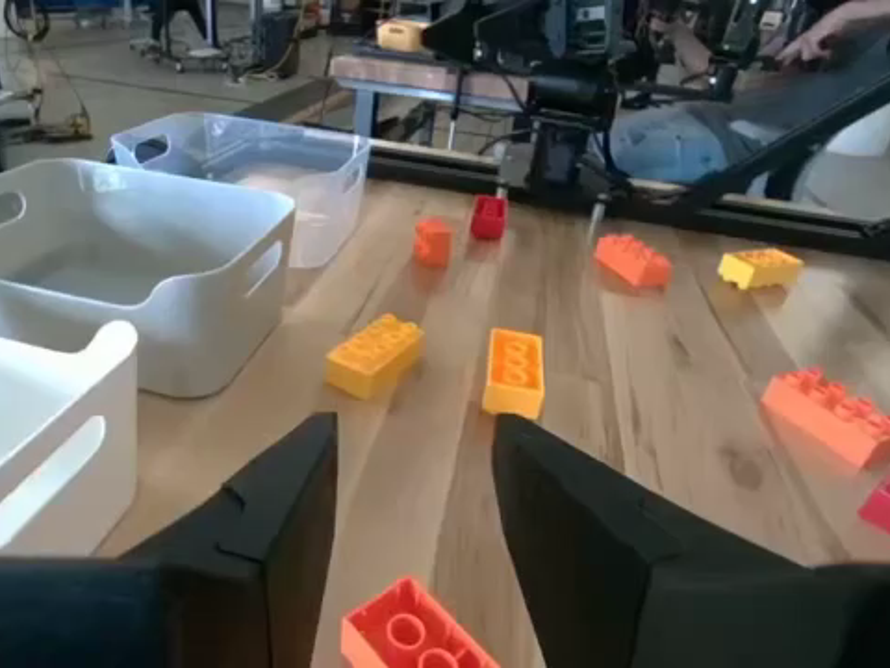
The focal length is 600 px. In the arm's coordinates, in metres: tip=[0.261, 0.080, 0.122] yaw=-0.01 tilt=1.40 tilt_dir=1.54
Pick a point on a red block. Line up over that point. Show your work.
Red block: pixel (408, 624)
Where the gripper would land: below the picture
Offset right in the picture ≈ 0.011 m
Offset up in the picture ≈ 0.044 m
Picture right, in the arm's axes = (cos(yaw), sin(yaw)) = (cos(-0.01), sin(-0.01)) = (1.000, -0.010)
Picture up, in the arm's axes = (-sin(yaw), cos(yaw)) = (0.010, 1.000)
Move = offset right × picture right + offset up × picture up = 0.011 × (1.000, -0.010) + 0.044 × (0.010, 1.000) = (0.011, 0.044) m
New position = tip + move = (0.261, 0.080) + (0.011, 0.044) = (0.272, 0.124) m
Length of the move = √(0.011² + 0.044²) = 0.045 m
Lined up before the move (within 0.02 m)? 0.045 ≥ 0.02, so no
